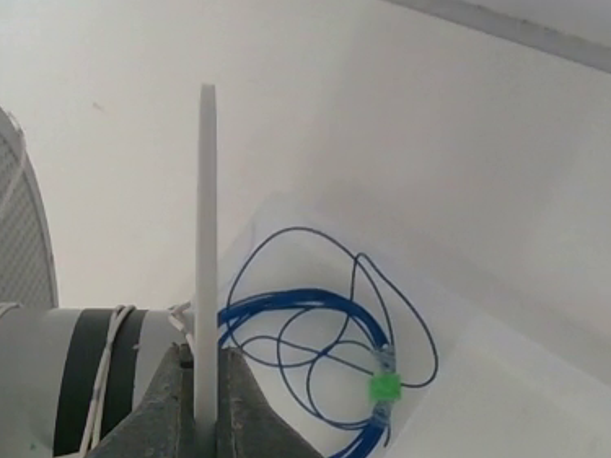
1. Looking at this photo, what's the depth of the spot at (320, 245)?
0.486 m
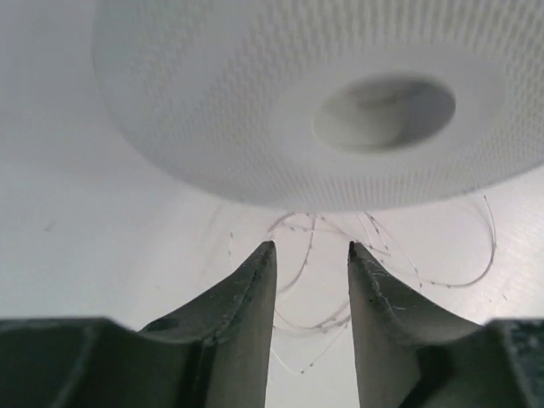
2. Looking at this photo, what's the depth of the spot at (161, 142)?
0.151 m
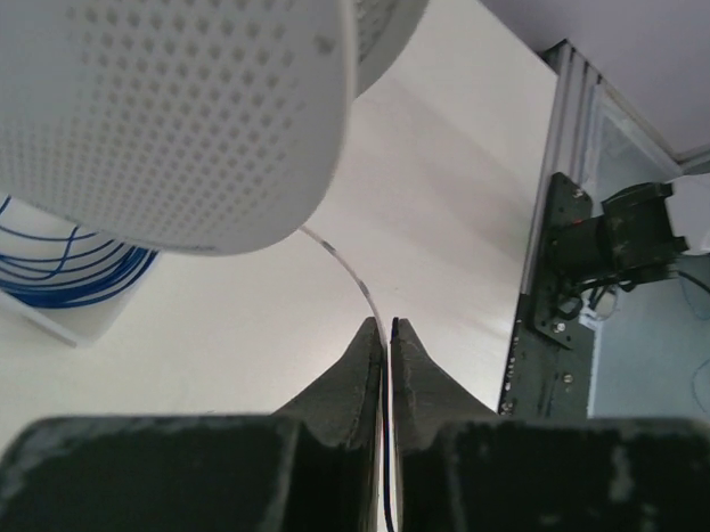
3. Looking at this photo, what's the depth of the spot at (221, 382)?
0.329 m
